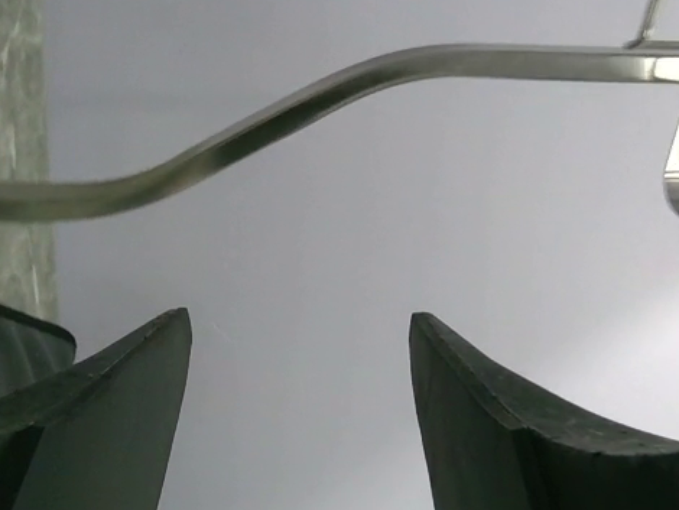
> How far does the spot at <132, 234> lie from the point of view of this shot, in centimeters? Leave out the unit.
50.2
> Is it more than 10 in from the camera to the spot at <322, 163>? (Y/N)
Y.
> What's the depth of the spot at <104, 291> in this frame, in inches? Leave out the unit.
20.1
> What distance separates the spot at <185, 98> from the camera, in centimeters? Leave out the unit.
48.2
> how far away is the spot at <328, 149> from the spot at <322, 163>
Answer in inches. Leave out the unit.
0.5
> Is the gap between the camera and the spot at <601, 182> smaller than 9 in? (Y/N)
N.
